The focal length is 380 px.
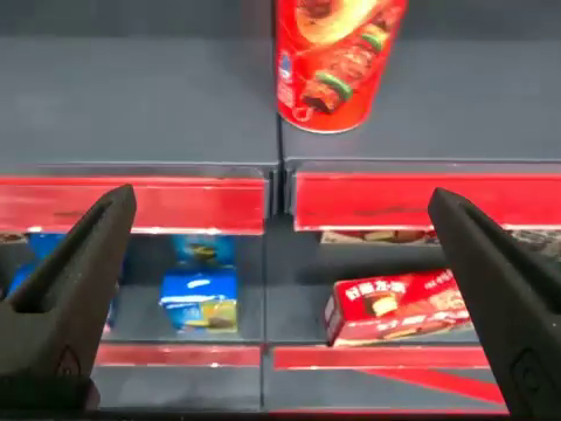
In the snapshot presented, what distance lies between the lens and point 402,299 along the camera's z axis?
494 mm

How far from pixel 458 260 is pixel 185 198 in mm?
171

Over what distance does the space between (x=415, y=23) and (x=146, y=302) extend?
491mm

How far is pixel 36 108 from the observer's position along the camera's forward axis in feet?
0.838

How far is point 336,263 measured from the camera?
0.634 metres

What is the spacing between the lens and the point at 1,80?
0.882ft

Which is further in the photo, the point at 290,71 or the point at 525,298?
the point at 290,71

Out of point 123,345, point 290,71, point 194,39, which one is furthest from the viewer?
point 123,345

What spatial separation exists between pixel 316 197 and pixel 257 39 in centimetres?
15.0

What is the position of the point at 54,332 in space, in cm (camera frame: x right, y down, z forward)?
(-4.2, 2.3, 6.9)

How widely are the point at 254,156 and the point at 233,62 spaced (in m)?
0.095

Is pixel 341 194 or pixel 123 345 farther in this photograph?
pixel 123 345

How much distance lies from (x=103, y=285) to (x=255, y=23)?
287mm

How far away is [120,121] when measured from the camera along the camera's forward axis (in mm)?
252

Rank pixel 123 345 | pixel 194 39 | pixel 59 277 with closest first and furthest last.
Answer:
pixel 59 277, pixel 194 39, pixel 123 345

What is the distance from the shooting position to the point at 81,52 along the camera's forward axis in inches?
11.41

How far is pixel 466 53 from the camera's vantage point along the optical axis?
0.985 ft

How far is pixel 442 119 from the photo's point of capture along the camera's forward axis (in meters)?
0.261

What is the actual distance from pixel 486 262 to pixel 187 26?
11.92 inches

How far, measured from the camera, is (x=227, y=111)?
0.854 ft

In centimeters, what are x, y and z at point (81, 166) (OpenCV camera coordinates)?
(-12.5, -2.8, 23.1)

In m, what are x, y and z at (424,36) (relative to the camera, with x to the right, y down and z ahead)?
(0.115, -0.139, 0.311)

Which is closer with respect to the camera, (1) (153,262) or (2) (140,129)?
(2) (140,129)
